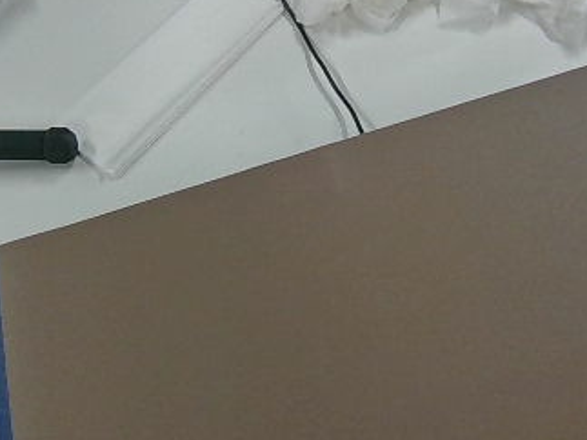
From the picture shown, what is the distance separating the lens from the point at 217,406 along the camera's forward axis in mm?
438

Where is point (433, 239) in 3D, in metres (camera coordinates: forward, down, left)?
(0.471, 0.010, -0.077)

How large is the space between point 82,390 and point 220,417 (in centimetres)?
7.7

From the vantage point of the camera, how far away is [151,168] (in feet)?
2.122

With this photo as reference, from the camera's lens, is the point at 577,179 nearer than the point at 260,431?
No

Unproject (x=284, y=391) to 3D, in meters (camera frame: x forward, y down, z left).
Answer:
(0.438, 0.087, 0.005)

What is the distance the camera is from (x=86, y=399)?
44.8 cm

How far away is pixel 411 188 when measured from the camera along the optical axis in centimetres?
48.8

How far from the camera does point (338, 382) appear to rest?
43.7cm

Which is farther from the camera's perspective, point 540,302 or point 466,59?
point 466,59

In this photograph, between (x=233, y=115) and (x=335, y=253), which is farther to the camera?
(x=233, y=115)

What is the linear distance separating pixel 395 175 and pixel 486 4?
25.2 centimetres

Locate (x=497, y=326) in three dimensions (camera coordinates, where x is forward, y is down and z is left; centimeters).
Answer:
(44.2, 5.5, -10.5)

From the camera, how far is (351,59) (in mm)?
678

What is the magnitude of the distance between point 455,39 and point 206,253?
0.311 meters

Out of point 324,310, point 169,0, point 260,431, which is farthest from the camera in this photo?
point 169,0

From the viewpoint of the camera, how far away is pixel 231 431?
43.1 centimetres

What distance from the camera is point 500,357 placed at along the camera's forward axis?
0.434 meters

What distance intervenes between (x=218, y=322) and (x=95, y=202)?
21.8 cm

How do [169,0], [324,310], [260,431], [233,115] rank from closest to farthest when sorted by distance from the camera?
[260,431] → [324,310] → [233,115] → [169,0]

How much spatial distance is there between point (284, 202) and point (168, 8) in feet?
1.018

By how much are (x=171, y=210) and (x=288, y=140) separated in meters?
0.170

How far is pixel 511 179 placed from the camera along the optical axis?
48.3cm
